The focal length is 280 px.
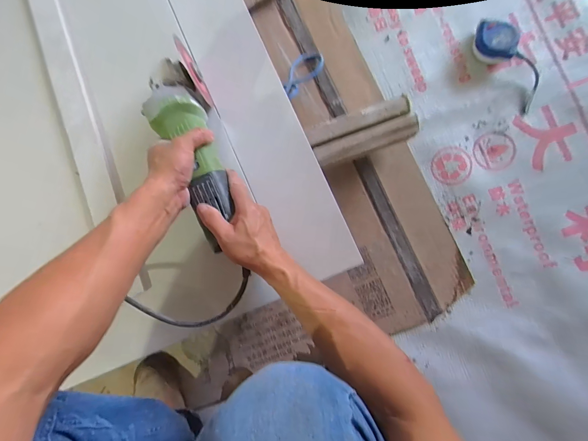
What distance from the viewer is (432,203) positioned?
50.7cm

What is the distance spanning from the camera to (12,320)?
22.4 cm

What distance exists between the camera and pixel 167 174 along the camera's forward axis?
0.334 metres

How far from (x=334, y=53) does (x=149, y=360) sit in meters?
0.709

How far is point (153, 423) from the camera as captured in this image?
436 millimetres

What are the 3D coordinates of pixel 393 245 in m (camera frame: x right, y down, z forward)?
(0.184, 0.046, 0.515)

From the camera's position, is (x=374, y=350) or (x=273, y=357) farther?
(x=273, y=357)

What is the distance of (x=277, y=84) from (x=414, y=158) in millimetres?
274

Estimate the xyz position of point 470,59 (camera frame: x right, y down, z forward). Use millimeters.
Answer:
(320, -292, 509)

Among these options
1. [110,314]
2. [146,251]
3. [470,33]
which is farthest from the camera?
[470,33]

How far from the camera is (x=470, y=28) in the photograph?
1.684 ft

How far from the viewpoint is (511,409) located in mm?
481

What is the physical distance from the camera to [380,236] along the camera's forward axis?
20.55 inches

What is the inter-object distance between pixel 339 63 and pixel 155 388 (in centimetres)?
71.9

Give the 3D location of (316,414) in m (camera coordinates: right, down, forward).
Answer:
(0.015, 0.129, 0.187)

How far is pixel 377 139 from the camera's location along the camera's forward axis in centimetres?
45.4

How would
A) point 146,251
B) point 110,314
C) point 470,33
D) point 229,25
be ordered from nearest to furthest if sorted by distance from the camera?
point 110,314, point 146,251, point 229,25, point 470,33

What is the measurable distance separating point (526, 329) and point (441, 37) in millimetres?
541

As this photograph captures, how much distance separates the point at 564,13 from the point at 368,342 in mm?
643

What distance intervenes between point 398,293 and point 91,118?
0.608 m

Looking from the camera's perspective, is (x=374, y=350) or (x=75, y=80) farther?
(x=75, y=80)

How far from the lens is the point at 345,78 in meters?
0.542

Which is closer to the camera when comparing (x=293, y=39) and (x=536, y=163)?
(x=536, y=163)
